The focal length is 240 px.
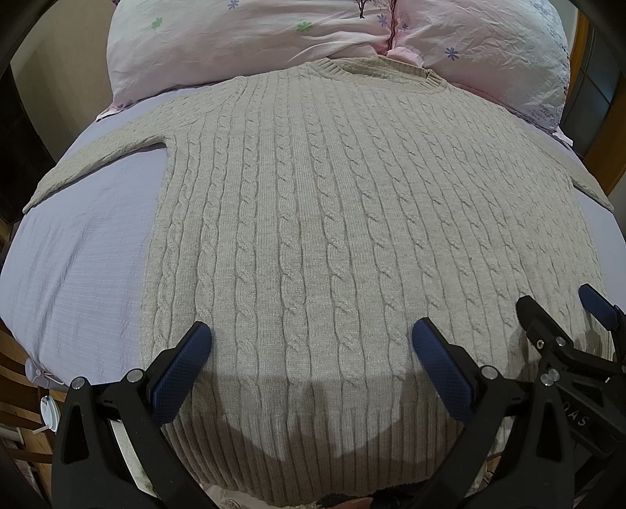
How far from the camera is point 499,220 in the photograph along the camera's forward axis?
13.8cm

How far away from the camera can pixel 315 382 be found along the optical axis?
10.1 centimetres

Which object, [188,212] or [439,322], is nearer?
[439,322]

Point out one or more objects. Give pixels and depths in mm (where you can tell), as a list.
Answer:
- ribbed hem [313,454]: 84 mm
- beige cable-knit sweater [313,219]
- lavender bed sheet [78,250]

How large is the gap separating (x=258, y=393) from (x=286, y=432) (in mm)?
24

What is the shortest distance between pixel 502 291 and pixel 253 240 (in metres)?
0.158

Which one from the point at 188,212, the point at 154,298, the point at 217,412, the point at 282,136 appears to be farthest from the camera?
the point at 282,136

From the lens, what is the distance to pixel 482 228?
136 millimetres

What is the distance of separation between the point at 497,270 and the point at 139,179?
0.997ft

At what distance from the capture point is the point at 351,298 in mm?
119

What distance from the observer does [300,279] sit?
0.125 metres

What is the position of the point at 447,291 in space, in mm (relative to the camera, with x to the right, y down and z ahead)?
(76, 20, 119)

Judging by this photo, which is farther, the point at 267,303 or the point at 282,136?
the point at 282,136

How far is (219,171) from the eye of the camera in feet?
0.534

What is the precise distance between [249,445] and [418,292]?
117mm

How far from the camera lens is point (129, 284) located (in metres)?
0.131

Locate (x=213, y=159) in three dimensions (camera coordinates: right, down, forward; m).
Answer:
(-0.079, -0.077, 0.170)

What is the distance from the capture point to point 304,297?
0.120 m
